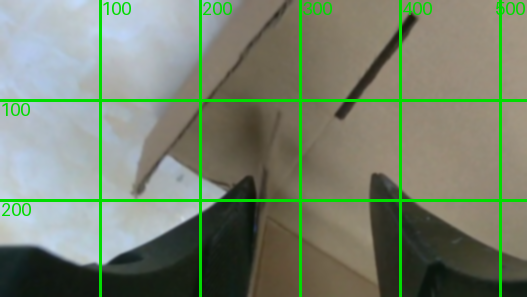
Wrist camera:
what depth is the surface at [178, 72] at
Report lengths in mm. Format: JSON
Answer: {"estimate_mm": 195}
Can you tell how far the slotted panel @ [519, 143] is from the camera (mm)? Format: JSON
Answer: {"estimate_mm": 198}
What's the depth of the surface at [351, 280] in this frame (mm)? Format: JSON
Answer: {"estimate_mm": 208}
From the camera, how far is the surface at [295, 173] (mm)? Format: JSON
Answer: {"estimate_mm": 204}
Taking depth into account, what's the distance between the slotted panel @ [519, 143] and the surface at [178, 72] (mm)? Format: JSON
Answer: {"estimate_mm": 181}
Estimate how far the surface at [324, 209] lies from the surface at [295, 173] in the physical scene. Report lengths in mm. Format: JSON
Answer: {"estimate_mm": 25}
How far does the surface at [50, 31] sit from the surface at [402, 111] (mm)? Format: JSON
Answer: {"estimate_mm": 171}
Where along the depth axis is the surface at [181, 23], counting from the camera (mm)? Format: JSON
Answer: {"estimate_mm": 190}
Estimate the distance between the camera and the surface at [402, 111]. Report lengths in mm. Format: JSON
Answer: {"estimate_mm": 196}
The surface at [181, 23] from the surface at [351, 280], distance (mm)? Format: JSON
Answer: {"estimate_mm": 154}
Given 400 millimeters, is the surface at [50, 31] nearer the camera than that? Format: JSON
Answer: {"estimate": true}
